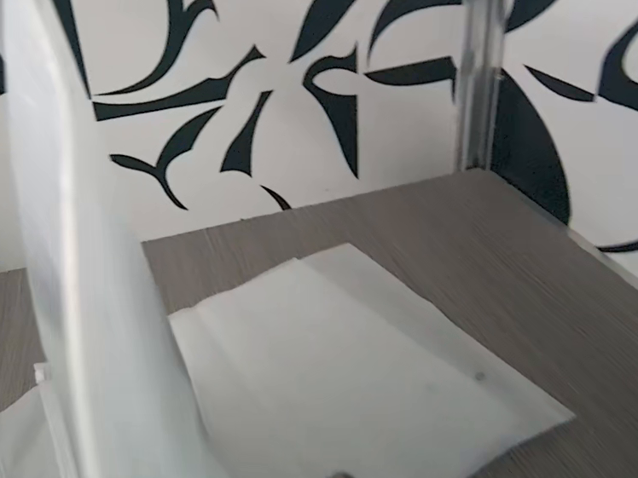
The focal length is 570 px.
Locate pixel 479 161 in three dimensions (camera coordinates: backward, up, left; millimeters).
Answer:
(-821, 98, -193)

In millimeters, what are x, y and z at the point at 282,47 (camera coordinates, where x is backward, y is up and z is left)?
(-678, 213, 46)

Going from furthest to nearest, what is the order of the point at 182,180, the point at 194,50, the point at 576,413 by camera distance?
1. the point at 182,180
2. the point at 194,50
3. the point at 576,413

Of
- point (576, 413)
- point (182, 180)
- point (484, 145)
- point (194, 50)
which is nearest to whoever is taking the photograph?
point (576, 413)

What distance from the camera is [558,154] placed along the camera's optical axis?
2.311 feet

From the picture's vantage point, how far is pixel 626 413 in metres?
0.497

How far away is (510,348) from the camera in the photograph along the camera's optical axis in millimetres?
543

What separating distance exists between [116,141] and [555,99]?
1.596ft

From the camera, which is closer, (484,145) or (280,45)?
(280,45)

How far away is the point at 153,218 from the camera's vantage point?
73.4cm

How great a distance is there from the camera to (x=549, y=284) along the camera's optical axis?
607 millimetres

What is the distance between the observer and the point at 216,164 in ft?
2.379

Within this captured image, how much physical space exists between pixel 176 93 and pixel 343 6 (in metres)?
0.216

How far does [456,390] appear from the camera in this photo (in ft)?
1.647

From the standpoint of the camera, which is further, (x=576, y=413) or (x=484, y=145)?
(x=484, y=145)

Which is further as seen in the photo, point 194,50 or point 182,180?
point 182,180

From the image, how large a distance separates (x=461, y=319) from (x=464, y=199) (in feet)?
0.629

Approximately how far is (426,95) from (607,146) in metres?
0.208

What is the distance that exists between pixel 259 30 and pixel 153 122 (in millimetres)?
162

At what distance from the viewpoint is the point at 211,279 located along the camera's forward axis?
1.991 ft

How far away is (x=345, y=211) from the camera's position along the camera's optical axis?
0.705 metres

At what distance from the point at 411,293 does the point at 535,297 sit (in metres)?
0.103

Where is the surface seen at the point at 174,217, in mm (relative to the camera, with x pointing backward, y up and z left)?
(-744, 26, 194)
